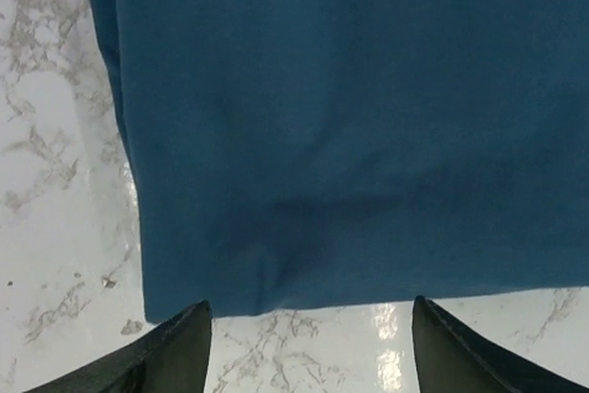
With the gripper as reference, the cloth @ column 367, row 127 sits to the right.
